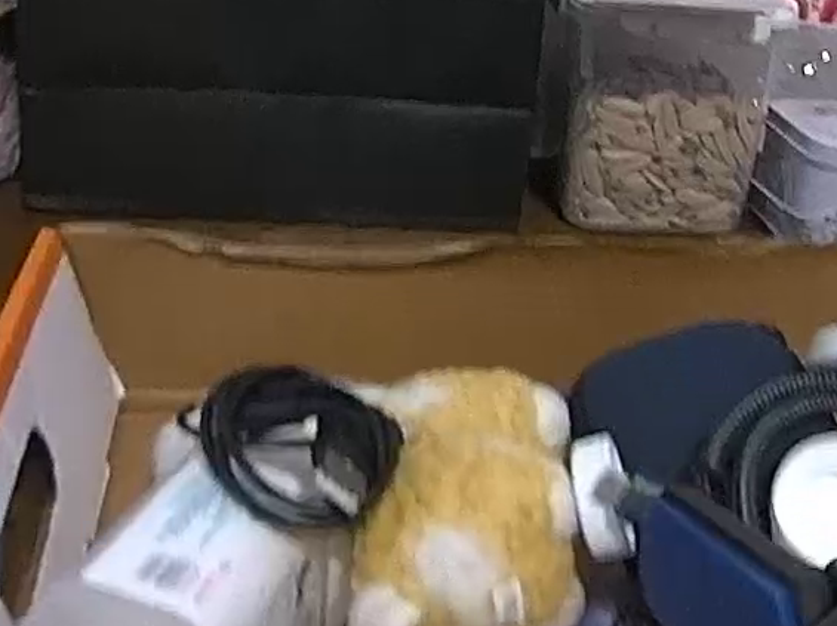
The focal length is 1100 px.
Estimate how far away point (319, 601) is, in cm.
25.6
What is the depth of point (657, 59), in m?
0.510
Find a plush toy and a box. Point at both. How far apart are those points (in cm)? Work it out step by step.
Plush toy: at (464, 557), depth ≈ 24.1 cm
Box: at (834, 169), depth ≈ 51.2 cm
Gap in the image plane ≈ 24.9 cm
Depth gap = 51.2 - 24.1 = 27.1 cm
Total distance = sqrt(gap in the image plane^2 + depth gap^2) = sqrt(24.9^2 + 27.1^2) = 36.8 cm
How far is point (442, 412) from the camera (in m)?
0.286
